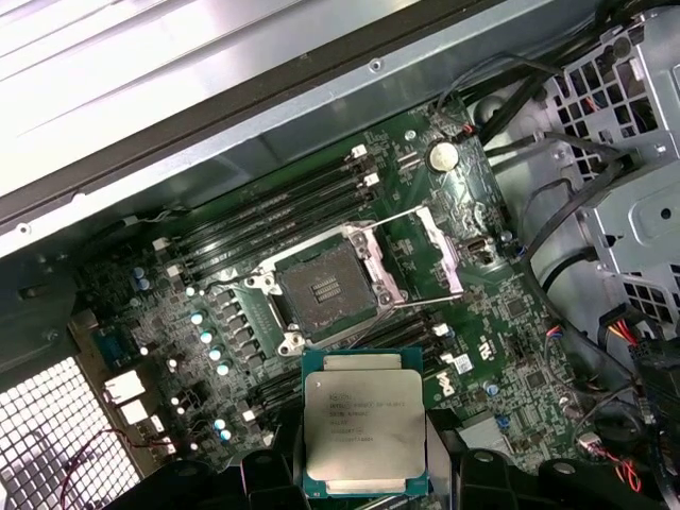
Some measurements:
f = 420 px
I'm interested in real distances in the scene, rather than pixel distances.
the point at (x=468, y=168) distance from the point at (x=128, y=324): 10.6 inches.
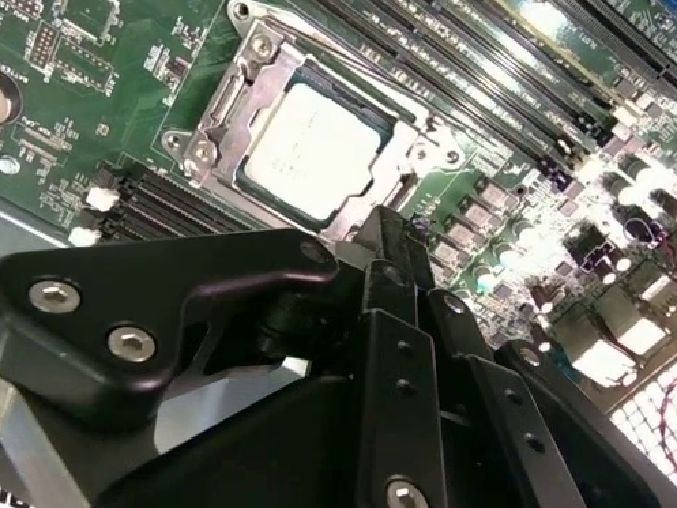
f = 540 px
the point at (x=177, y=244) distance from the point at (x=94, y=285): 0.8 inches.
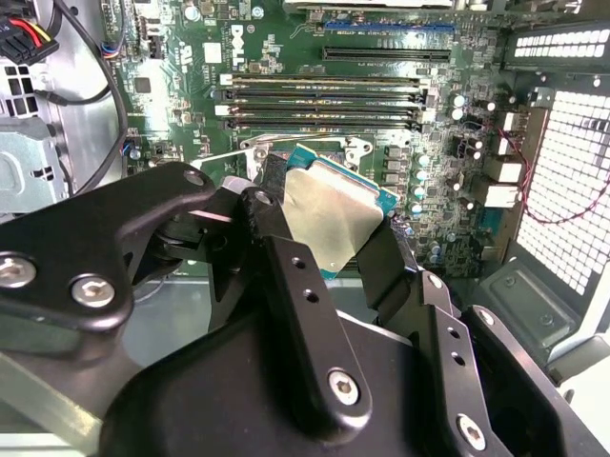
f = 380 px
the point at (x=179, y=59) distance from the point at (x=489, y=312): 10.2 inches.
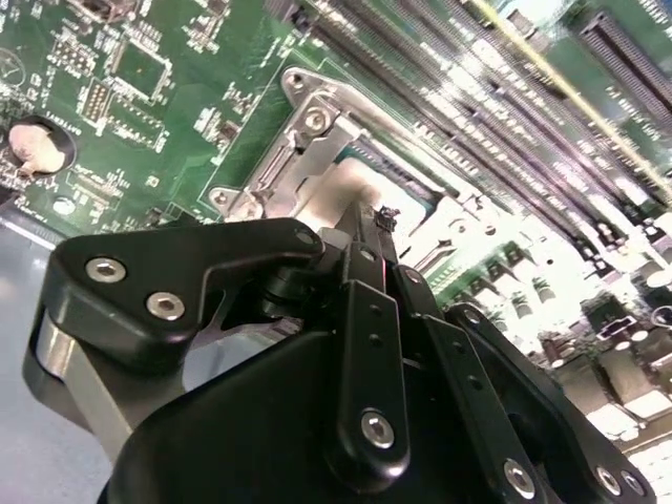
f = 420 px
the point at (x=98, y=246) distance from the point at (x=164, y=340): 0.9 inches.
